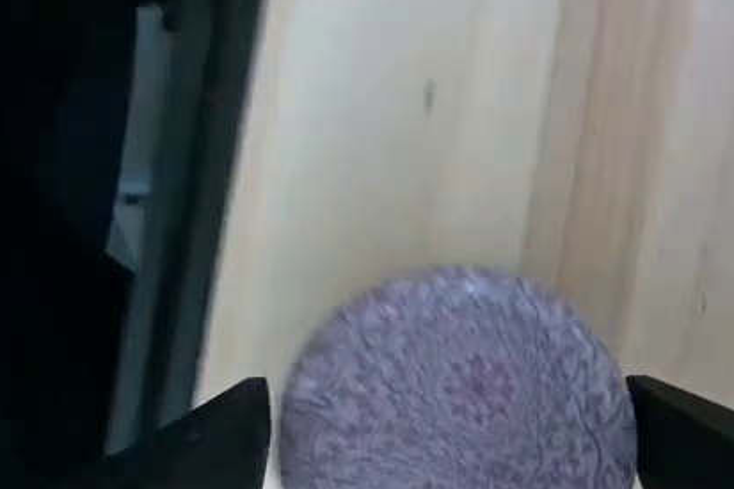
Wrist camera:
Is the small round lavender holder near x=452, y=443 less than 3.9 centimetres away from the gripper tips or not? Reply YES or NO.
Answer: YES
